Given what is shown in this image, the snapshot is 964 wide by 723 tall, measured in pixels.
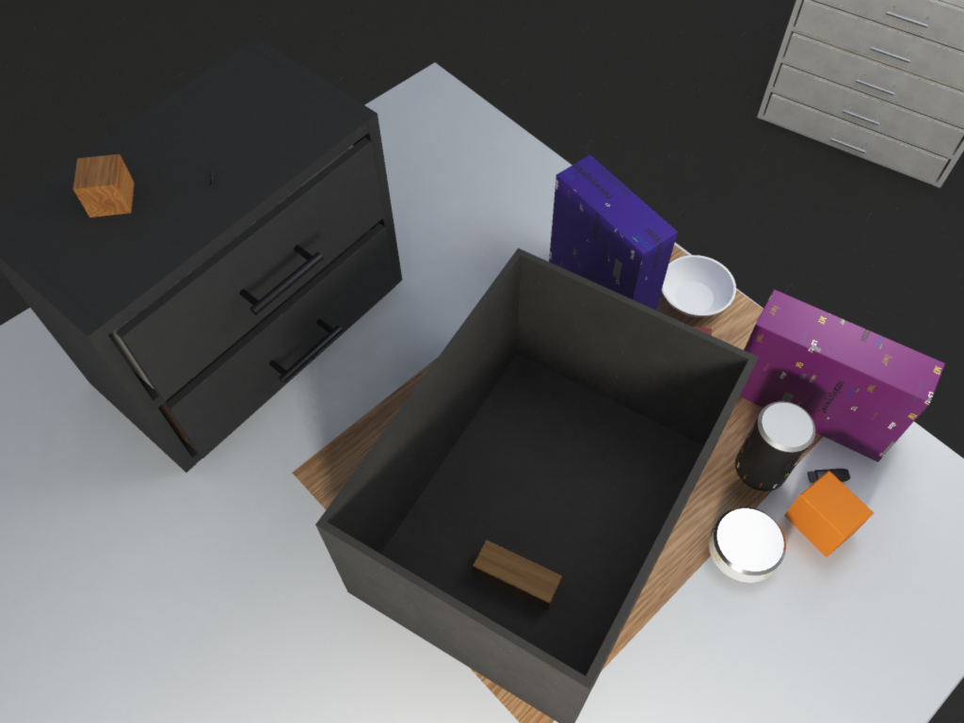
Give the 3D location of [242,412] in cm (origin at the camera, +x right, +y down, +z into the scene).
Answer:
(-30.9, 6.6, 112.4)

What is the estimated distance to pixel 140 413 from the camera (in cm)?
100.6

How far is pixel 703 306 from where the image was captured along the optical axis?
4.081ft

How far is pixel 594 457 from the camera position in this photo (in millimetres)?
1123

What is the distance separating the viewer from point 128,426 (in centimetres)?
115.9

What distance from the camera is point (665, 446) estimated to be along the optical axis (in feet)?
3.706

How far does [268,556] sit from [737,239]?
70.85 inches

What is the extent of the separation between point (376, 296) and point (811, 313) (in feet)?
1.880

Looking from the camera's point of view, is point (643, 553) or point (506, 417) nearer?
point (643, 553)

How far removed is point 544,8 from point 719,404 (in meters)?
2.341

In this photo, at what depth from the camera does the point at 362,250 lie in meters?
1.130

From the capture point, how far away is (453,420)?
1.079 metres

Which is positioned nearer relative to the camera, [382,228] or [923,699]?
[923,699]

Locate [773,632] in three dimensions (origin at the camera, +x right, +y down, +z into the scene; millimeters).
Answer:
(337, 313, 1007)

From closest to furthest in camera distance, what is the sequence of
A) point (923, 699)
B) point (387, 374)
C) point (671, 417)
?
point (923, 699)
point (671, 417)
point (387, 374)

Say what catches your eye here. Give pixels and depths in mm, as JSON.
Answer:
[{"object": "box", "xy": [609, 233], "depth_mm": 1075}, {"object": "block", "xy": [827, 513], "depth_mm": 1011}]

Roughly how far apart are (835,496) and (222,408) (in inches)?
29.37

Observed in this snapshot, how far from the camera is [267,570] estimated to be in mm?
1053
